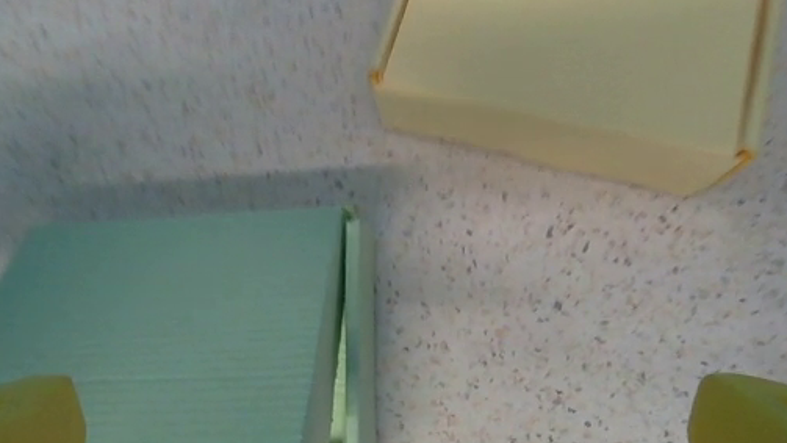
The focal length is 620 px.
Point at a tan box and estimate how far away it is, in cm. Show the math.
Location: (568, 38)
Edge pixels: (394, 8), (768, 71)
Size in the image = √((768 − 394)² + (71 − 8)²) = 379 px
True size ≈ 15.0 cm
Distance = focal length × true size ÷ size in the image = 620 × 15.0 ÷ 379 = 24.5 cm
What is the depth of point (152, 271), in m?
0.232
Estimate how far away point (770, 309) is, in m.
0.245
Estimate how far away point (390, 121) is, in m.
0.285
